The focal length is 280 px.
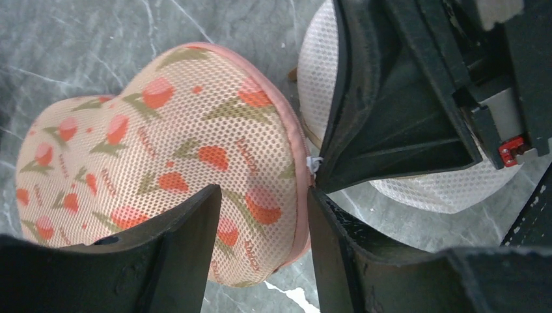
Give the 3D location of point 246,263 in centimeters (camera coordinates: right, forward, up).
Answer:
(-1.8, 17.5, -6.6)

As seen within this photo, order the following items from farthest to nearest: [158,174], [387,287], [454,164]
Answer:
[158,174] > [454,164] > [387,287]

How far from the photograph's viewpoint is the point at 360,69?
0.312 feet

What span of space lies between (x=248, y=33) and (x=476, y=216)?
26.5 centimetres

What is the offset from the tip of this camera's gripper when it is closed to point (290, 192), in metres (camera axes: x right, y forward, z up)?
(0.015, 0.007, -0.002)

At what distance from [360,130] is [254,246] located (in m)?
0.09

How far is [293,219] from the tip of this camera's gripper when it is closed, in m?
0.03

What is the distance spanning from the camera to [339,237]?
81mm

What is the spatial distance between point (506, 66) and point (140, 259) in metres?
0.11

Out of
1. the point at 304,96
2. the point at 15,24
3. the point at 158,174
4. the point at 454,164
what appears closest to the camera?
the point at 454,164

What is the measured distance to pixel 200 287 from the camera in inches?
4.44

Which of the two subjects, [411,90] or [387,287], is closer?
[387,287]

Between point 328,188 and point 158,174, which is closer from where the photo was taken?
point 328,188

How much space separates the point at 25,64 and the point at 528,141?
43.5 centimetres

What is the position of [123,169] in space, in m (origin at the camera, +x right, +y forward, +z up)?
(-0.108, 0.199, -0.008)

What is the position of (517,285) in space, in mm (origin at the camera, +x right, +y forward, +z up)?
(27, 31, -14)

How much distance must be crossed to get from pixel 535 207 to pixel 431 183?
0.10 metres

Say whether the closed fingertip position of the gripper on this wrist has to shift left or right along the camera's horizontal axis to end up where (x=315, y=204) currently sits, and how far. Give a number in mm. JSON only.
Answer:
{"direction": "right", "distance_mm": 23}

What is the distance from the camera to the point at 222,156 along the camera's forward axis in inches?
6.76

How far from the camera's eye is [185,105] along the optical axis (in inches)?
7.06

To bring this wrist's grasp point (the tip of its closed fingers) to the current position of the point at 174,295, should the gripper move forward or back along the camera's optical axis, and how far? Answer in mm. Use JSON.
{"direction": "back", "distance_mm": 67}

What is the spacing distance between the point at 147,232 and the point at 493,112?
114mm

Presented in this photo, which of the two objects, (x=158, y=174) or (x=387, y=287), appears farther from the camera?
(x=158, y=174)

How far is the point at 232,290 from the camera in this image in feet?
0.92

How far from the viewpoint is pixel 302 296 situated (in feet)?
0.89

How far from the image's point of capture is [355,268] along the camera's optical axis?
6.3cm

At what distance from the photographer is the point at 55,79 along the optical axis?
0.999ft
